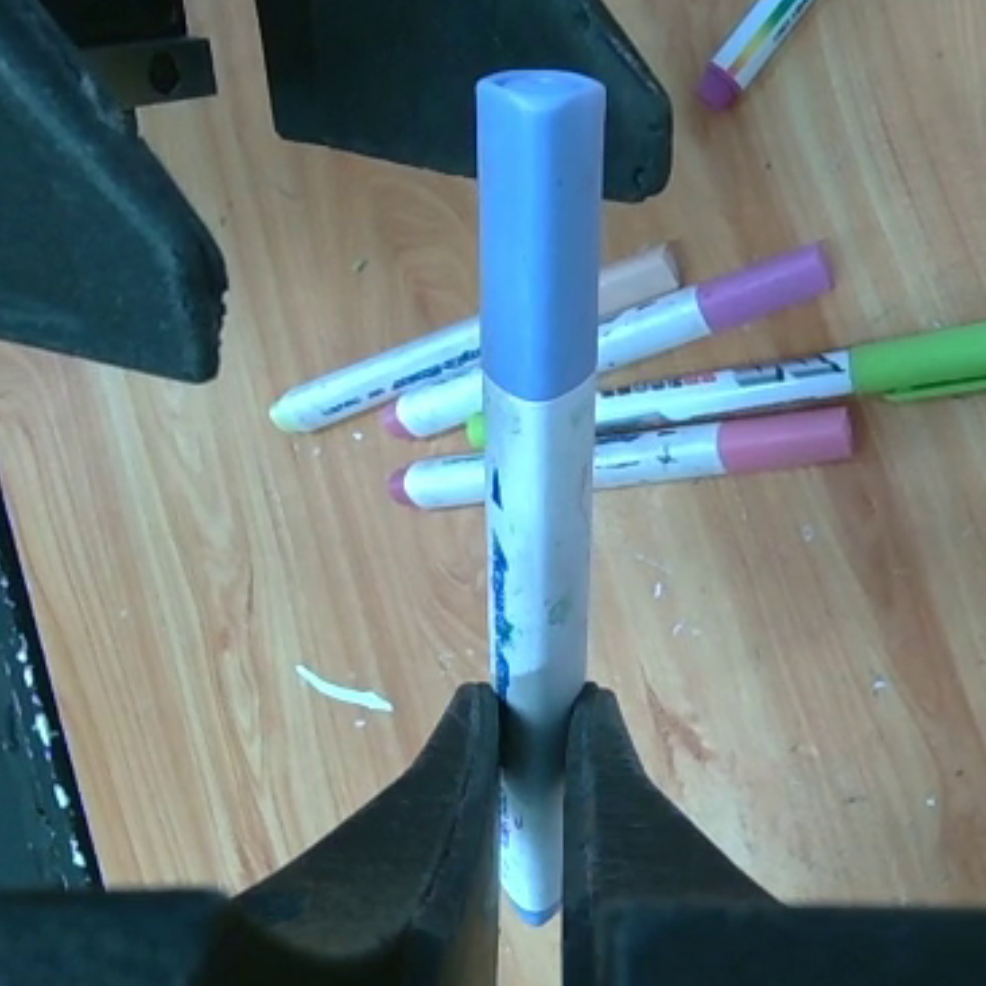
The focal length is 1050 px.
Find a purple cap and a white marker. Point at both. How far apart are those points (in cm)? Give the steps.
Purple cap: at (796, 276), depth: about 24.4 cm
White marker: at (365, 383), depth: about 28.8 cm
Gap in the image plane: about 11.1 cm
Depth gap = 28.8 - 24.4 = 4.4 cm
Total distance = sqrt(gap in the image plane^2 + depth gap^2) = sqrt(11.1^2 + 4.4^2) = 11.9 cm
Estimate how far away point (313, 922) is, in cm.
7.0
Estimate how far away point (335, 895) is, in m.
0.077
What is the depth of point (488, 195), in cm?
10.1
